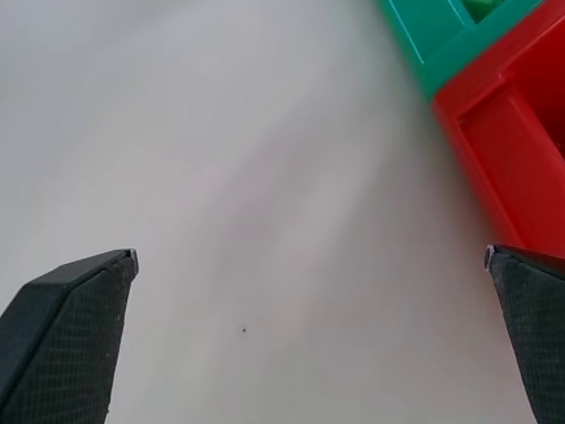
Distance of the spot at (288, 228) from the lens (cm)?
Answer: ~19.2 cm
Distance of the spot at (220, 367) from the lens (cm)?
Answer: ~16.4 cm
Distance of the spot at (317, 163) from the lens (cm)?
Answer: ~20.9 cm
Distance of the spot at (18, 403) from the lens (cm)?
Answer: ~5.8 cm
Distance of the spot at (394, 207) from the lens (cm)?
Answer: ~19.6 cm
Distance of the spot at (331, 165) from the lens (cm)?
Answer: ~20.8 cm
